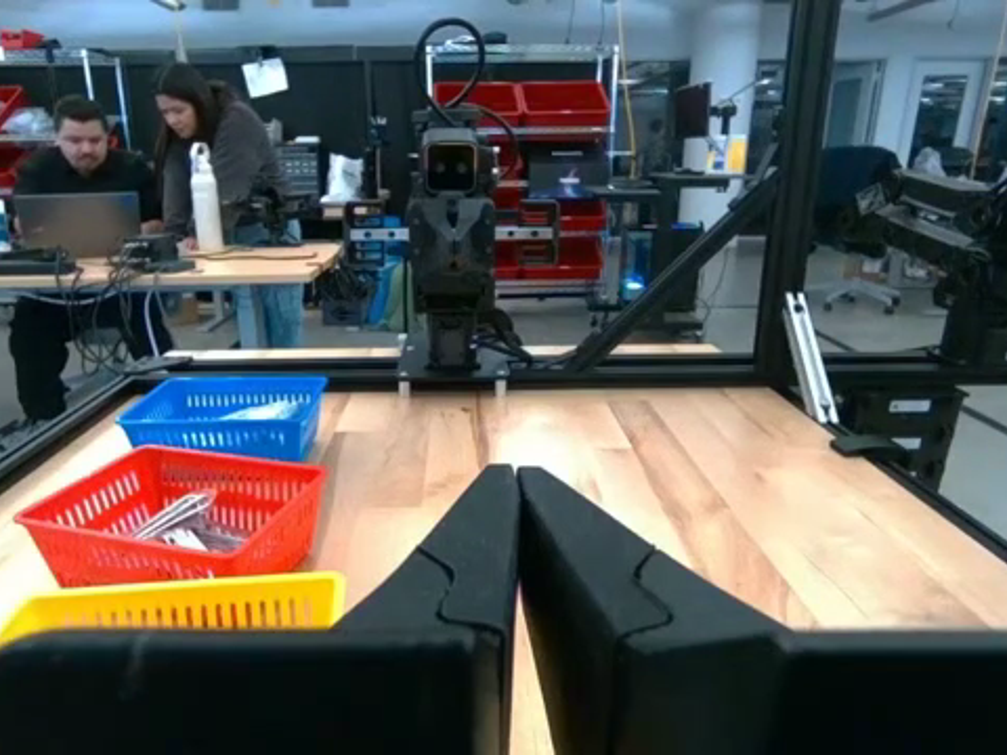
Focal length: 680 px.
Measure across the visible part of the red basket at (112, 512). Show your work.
Real size ≈ 17.0 cm
Edges: (20, 522), (319, 503)
Apparent size = √((319 - 20)² + (522 - 503)²) = 300 px
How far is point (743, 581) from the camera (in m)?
0.42
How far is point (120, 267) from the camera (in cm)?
219.0
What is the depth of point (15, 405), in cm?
310.5
